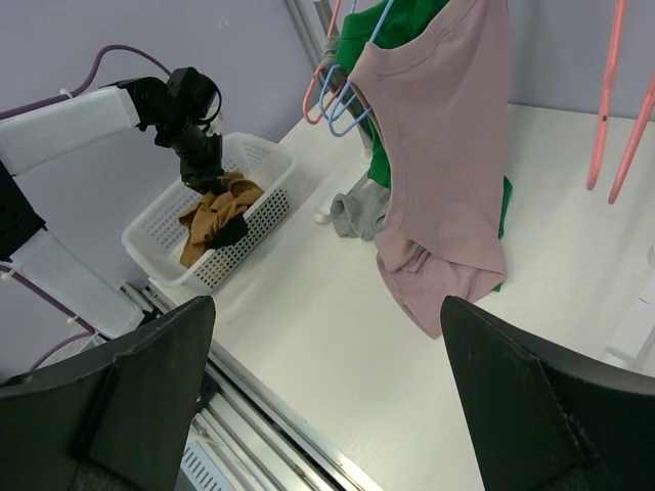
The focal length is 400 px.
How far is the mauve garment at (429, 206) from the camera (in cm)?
51.2
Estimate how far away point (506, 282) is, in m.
0.581
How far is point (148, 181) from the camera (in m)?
0.863
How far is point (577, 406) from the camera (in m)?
0.067
